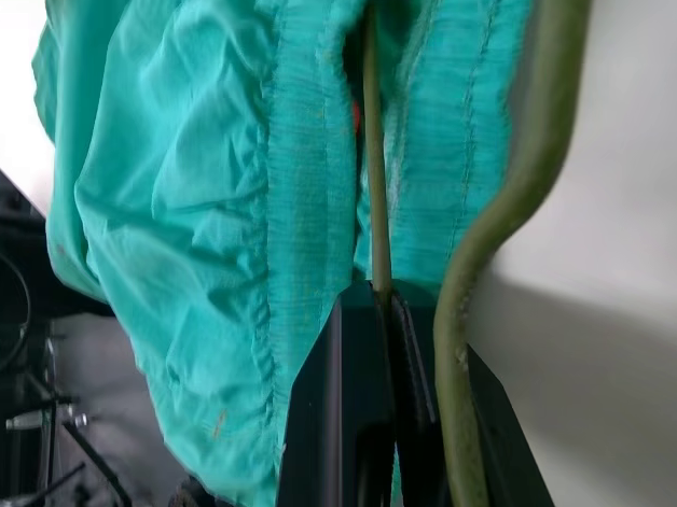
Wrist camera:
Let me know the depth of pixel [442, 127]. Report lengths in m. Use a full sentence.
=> The distance from the camera to pixel [442, 127] is 0.088m.
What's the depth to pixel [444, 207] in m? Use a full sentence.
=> Pixel [444, 207] lies at roughly 0.092m from the camera.
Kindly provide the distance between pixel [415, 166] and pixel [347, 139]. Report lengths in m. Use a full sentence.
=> The actual distance between pixel [415, 166] and pixel [347, 139] is close to 0.018m.
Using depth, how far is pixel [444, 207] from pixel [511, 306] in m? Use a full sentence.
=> The straight-line distance between pixel [444, 207] and pixel [511, 306] is 0.027m.
